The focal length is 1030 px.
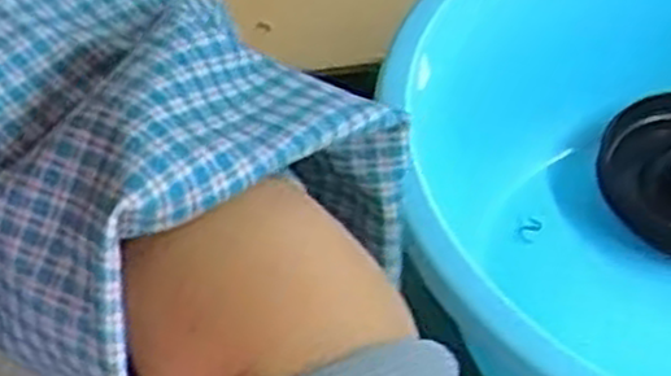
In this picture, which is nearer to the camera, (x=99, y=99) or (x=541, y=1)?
(x=99, y=99)

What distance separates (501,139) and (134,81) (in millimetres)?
378

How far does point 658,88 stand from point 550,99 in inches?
3.22

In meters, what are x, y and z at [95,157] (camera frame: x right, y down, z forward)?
(-0.051, -0.006, 0.220)

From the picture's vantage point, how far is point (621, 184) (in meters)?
0.63

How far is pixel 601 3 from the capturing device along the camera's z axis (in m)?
0.61

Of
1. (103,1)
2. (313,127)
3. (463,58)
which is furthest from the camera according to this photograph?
(463,58)

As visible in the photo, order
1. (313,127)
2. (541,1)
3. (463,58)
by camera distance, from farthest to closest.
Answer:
(541,1) → (463,58) → (313,127)

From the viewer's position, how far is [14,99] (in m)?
0.25

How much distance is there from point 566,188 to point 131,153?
44.6 centimetres

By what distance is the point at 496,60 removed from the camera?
57.7 centimetres

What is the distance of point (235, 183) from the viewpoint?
0.738 ft

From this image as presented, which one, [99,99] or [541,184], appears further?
[541,184]

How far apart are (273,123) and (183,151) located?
0.099 ft

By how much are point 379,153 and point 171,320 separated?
0.270 feet

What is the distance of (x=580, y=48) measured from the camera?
2.032ft

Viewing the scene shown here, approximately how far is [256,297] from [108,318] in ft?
0.10

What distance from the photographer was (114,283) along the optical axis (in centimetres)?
20.9

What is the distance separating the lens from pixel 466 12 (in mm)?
541

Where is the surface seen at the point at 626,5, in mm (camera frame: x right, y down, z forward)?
(175, -110, 616)

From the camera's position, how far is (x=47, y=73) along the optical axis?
25.2 cm

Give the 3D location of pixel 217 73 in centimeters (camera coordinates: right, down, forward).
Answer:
(-2.8, -2.7, 24.4)

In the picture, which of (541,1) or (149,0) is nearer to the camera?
(149,0)
